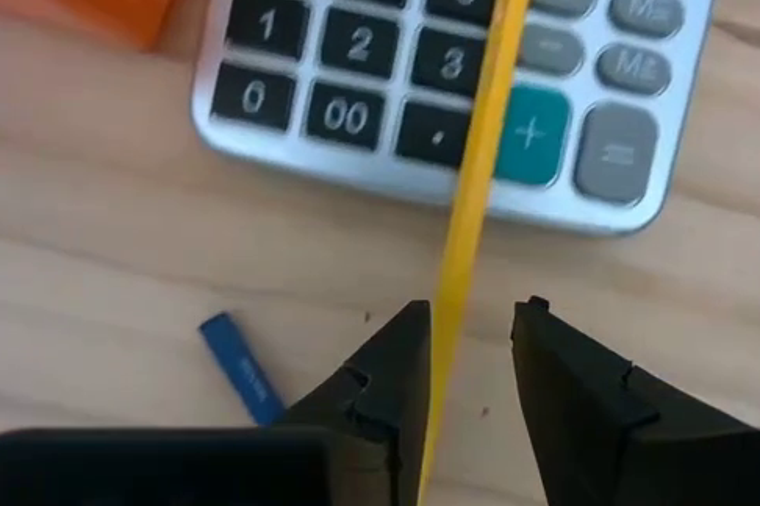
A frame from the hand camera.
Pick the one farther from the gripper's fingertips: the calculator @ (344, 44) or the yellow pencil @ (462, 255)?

The calculator

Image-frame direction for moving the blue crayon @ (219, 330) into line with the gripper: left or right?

Right

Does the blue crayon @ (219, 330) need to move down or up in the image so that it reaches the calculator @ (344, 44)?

Up

